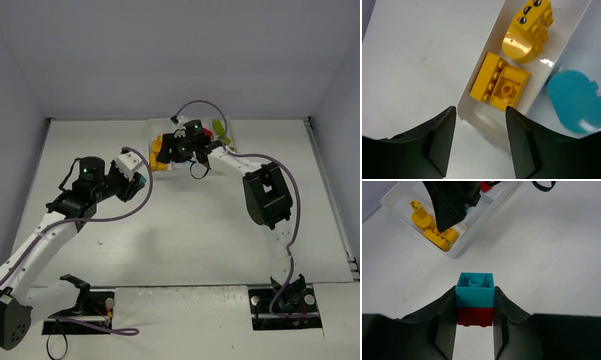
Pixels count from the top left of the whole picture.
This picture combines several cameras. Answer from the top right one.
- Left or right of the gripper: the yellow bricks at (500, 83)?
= right
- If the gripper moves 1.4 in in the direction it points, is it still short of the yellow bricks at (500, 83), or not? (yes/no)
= yes
